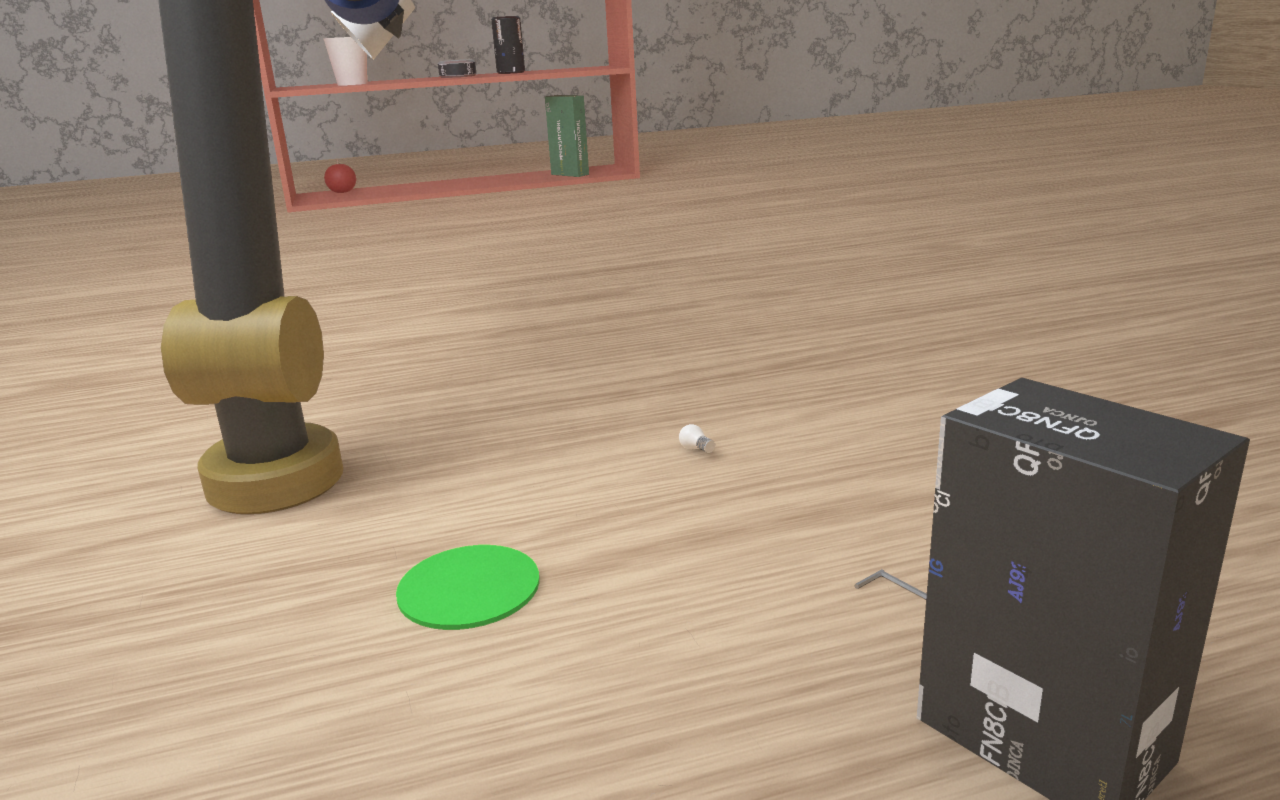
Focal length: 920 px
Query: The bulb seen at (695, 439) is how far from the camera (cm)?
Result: 78.3
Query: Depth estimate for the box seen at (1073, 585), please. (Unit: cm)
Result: 38.8
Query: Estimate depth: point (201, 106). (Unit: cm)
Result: 66.7
